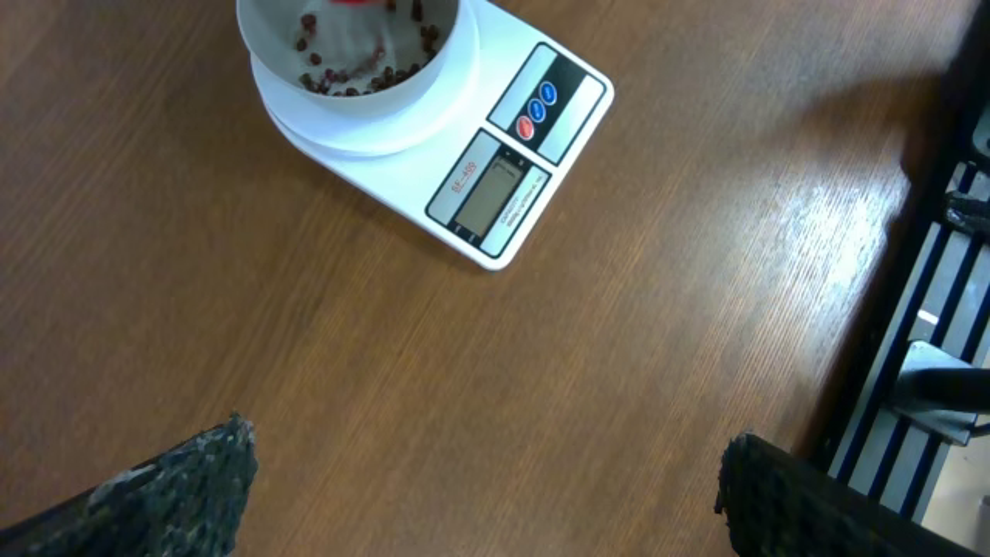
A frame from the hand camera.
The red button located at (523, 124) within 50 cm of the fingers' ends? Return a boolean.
True
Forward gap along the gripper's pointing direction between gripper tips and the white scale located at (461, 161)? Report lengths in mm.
Still 250 mm.
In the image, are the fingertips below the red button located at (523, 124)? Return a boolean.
True.
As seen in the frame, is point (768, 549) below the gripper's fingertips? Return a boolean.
True.
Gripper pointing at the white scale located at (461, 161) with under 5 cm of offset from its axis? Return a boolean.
True
